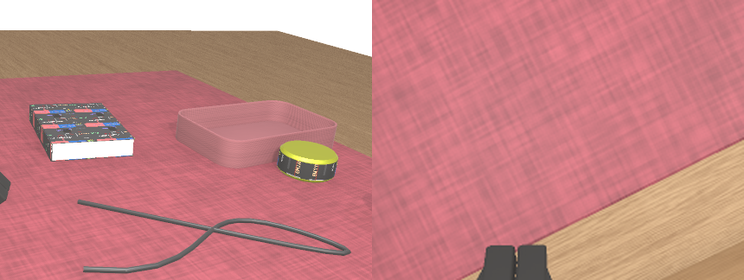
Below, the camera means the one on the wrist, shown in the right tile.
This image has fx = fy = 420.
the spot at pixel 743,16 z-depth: 11.4 inches
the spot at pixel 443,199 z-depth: 11.8 inches
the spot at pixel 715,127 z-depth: 11.2 inches
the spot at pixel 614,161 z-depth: 11.4 inches
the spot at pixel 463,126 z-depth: 11.9 inches
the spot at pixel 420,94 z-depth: 12.1 inches
